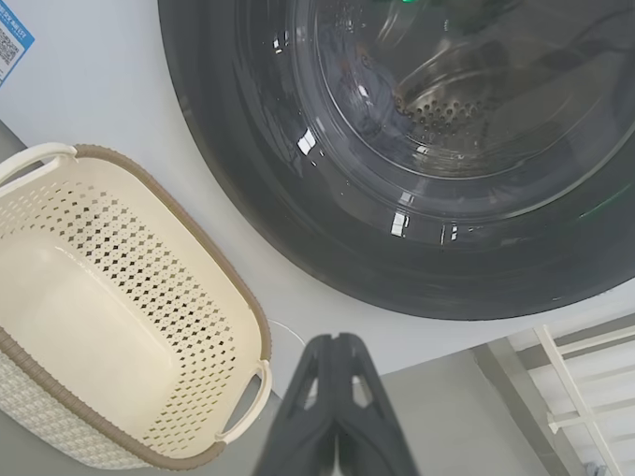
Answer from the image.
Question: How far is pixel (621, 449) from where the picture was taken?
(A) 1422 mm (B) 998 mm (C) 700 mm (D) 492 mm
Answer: (A)

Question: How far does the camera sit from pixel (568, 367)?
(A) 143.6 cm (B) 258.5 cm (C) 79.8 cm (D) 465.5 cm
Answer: (A)

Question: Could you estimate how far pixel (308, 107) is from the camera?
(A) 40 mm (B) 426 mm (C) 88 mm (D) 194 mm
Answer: (B)

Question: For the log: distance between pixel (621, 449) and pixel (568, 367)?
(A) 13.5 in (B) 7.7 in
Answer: (A)

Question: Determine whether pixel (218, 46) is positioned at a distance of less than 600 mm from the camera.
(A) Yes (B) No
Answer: (A)

